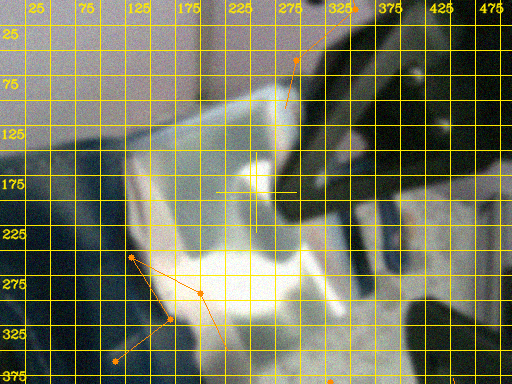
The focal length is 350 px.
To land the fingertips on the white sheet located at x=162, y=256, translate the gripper 2.6 cm to the left, 0.8 cm up and 1.7 cm forward.
